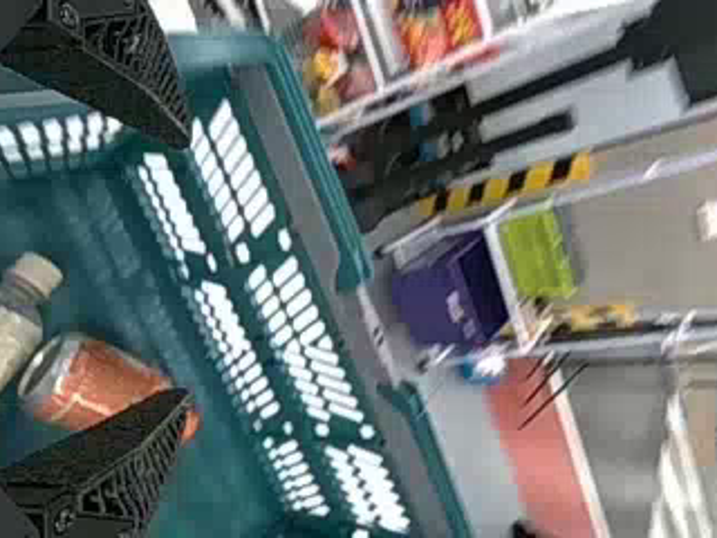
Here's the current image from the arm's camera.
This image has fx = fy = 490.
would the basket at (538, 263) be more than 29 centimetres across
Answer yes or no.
No.

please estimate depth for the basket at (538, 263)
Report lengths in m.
1.765 metres.

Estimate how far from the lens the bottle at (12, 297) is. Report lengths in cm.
34.3 centimetres.

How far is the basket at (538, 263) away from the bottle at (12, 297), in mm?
1647 millimetres.

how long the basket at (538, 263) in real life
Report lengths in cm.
31.5 centimetres.

